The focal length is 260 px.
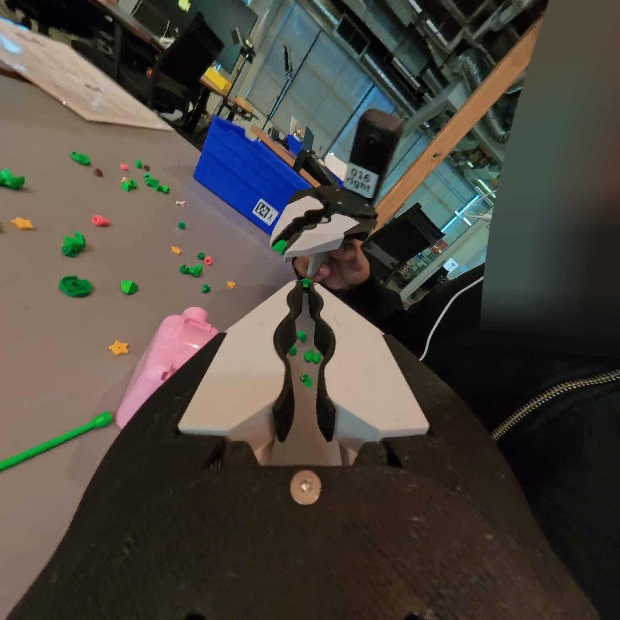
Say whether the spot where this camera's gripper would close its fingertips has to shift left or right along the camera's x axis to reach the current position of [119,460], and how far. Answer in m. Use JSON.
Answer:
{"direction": "left", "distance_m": 0.042}

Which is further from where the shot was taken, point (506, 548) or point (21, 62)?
point (21, 62)

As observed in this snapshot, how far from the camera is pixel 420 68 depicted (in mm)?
4008

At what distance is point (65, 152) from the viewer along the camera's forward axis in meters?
0.271

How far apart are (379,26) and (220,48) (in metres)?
3.526

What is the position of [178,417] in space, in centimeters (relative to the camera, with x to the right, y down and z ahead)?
(-3.4, 2.8, 6.7)

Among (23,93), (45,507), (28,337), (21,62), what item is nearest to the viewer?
(45,507)

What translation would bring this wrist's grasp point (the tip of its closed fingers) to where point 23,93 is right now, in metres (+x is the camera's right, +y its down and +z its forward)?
(-0.327, -0.233, 0.144)

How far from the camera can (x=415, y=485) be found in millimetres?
51

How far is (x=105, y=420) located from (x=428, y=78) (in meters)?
5.638

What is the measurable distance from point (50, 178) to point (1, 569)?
0.278 m

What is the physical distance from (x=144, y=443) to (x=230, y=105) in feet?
15.149

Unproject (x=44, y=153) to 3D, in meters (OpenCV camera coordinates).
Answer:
(-0.253, -0.149, 0.247)

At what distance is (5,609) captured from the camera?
0.270 ft

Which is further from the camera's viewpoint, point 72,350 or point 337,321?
point 72,350

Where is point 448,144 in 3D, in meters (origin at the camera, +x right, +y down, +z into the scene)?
(1.281, -1.532, 2.408)

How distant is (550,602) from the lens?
0.125ft

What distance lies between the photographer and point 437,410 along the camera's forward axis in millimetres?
69

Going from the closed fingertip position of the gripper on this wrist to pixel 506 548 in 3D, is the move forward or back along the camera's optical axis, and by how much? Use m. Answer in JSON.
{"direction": "back", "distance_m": 0.110}

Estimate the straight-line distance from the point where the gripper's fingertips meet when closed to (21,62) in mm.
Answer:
526

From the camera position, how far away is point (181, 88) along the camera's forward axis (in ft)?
6.068

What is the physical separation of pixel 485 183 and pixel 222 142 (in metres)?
5.978

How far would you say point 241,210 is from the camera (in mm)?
482

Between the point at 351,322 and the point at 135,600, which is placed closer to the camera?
the point at 135,600

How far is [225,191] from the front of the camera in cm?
46.4

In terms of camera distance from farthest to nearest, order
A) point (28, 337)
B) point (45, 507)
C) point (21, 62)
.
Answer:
1. point (21, 62)
2. point (28, 337)
3. point (45, 507)

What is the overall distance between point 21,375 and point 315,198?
26.3cm
